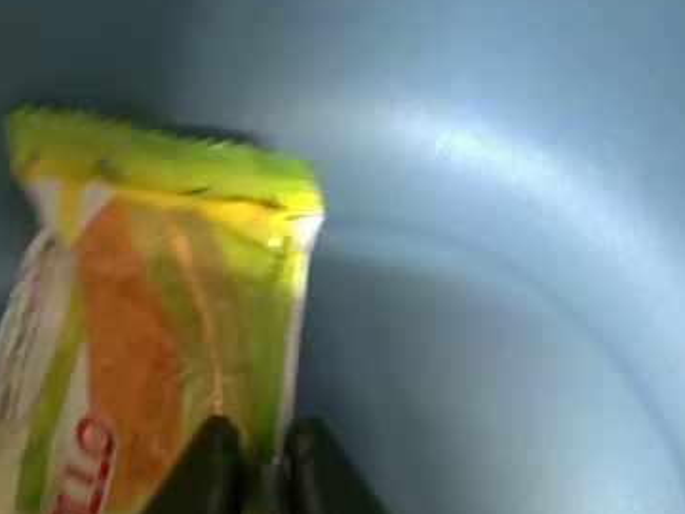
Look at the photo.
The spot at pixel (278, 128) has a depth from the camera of 108 mm.
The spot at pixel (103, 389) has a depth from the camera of 97 mm.
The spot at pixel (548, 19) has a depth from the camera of 93 mm.
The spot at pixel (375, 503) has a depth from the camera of 69 mm.
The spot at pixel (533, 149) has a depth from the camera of 106 mm.
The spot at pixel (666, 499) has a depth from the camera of 110 mm.
